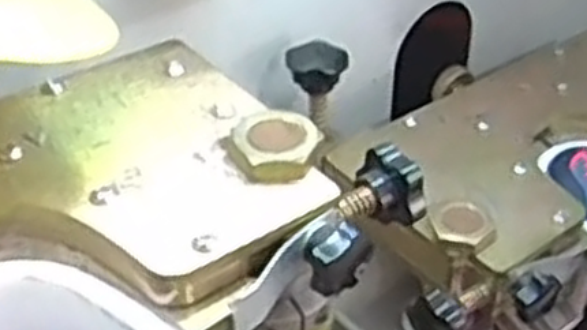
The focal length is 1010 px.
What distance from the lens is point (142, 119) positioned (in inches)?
17.58

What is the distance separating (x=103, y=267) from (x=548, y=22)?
503 mm

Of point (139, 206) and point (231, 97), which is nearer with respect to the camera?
point (139, 206)

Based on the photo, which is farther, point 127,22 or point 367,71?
point 367,71

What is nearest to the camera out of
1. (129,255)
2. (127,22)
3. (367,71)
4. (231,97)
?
(129,255)

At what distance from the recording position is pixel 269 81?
24.56 inches

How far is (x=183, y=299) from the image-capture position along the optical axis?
0.38 m

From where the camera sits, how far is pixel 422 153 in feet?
2.02

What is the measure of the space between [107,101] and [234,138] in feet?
0.23

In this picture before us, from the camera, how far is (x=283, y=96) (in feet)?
2.06

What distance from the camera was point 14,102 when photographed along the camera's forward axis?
45.5cm

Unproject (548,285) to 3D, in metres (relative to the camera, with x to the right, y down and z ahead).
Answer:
(0.137, 0.065, 0.538)

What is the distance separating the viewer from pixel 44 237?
1.339ft

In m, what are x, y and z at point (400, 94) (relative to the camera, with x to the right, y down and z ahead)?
(0.076, -0.050, 0.717)

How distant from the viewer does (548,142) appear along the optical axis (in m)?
0.67

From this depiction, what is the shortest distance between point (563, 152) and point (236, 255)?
0.33 metres

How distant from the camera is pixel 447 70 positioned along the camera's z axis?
0.73m

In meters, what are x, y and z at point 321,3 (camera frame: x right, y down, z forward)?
(0.018, -0.100, 0.626)

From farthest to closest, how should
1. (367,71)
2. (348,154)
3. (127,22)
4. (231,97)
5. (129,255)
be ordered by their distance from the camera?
(367,71) > (348,154) > (127,22) > (231,97) > (129,255)

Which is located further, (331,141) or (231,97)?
(331,141)

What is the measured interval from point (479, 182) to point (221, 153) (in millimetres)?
222

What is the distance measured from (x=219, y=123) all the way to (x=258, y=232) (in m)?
0.07

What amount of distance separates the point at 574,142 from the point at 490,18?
0.13 metres
